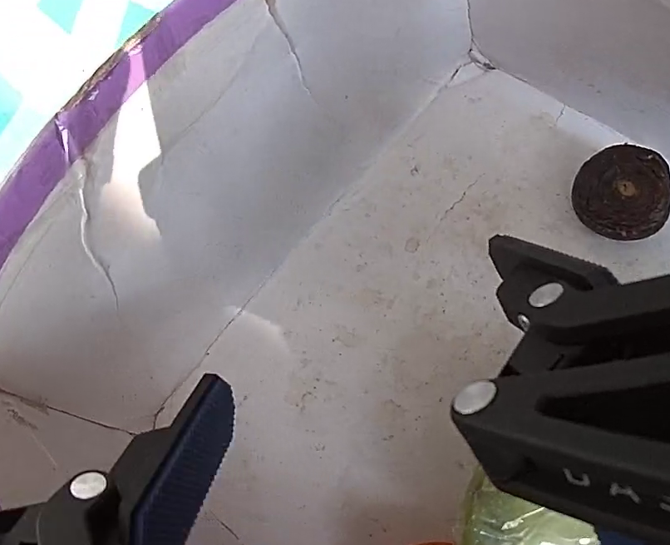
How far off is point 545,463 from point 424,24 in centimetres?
20.0

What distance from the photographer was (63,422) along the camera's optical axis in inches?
6.42

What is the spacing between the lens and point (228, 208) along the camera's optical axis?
0.195m

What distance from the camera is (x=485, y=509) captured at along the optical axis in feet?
0.424

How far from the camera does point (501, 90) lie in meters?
0.235

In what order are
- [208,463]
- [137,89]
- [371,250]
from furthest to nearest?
[371,250]
[137,89]
[208,463]

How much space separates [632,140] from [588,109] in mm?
26

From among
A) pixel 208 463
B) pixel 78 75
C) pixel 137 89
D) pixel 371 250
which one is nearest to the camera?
pixel 208 463

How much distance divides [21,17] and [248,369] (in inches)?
13.85

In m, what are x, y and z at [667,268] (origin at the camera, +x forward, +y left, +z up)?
(0.182, -0.138, 0.000)

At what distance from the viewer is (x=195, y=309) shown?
20.4 cm

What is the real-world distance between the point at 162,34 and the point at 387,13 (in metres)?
0.099

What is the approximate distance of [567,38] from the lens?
190mm

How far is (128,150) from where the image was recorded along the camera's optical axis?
151 millimetres

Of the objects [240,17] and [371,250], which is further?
[371,250]

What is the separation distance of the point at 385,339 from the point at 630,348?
0.447 ft

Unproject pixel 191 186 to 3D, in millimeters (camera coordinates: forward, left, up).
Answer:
(177, 52, 30)

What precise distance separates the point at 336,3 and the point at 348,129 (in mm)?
60

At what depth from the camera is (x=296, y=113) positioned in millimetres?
197

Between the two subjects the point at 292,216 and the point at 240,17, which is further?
the point at 292,216

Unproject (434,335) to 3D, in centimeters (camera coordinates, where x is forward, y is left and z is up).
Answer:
(19.8, -3.9, -2.5)

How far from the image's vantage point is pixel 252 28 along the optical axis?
0.162 metres

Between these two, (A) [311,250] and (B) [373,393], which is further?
(A) [311,250]
